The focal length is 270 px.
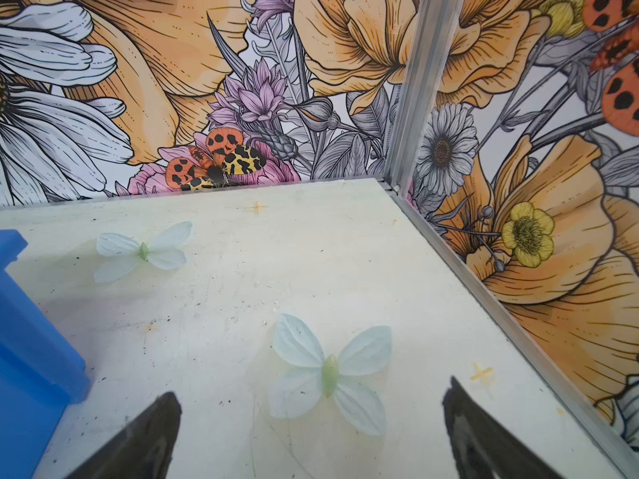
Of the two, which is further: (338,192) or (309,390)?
(338,192)

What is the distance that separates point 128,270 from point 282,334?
0.180 metres

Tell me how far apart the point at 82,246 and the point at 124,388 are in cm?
19.0

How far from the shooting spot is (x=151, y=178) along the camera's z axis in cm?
40.3

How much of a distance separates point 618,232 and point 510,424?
0.558ft

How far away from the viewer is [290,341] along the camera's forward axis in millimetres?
227

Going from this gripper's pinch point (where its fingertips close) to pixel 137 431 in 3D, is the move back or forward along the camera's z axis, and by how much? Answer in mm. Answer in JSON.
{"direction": "back", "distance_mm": 23}

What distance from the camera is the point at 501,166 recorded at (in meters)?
0.316

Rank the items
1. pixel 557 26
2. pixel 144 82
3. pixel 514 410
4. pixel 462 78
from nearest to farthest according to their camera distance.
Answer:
pixel 514 410 < pixel 557 26 < pixel 144 82 < pixel 462 78

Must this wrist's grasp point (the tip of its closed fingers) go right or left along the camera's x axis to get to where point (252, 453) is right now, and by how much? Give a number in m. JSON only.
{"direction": "left", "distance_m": 0.040}

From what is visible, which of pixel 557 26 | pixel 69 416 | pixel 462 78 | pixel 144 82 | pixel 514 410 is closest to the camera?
pixel 69 416

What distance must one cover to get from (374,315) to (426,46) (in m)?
0.354

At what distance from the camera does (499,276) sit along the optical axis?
33.4 cm

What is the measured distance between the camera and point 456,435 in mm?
83

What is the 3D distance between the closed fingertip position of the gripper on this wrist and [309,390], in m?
0.119

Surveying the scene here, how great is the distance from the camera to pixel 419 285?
0.284 meters

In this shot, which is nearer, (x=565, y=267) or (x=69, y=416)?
(x=69, y=416)

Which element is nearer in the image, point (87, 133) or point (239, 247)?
point (239, 247)

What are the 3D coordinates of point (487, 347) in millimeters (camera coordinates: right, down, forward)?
(147, 89, 235)

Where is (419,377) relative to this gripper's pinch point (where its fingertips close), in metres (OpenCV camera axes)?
(0.083, 0.049, 0.120)

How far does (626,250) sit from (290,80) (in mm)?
390

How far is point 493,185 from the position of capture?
0.328 meters

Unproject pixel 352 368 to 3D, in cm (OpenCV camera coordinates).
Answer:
(2.6, 9.8, 21.3)

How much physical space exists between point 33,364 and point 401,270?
0.980 feet

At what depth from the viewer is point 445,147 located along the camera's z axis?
1.300 feet

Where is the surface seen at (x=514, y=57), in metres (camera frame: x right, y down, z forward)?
(0.201, -0.176, 0.290)

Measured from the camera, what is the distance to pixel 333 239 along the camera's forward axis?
33.2 centimetres
